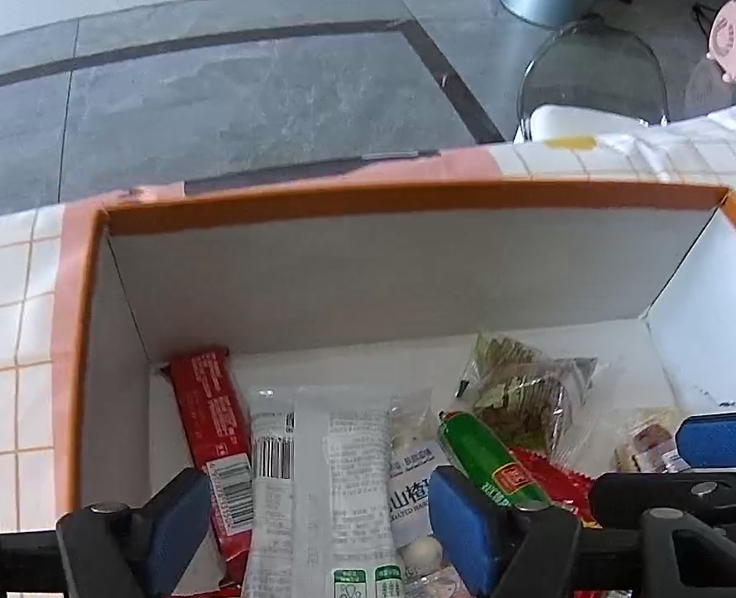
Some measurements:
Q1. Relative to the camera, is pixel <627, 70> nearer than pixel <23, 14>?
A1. Yes.

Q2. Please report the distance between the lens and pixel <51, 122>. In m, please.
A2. 1.039

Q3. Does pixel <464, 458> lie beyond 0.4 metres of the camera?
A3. No.

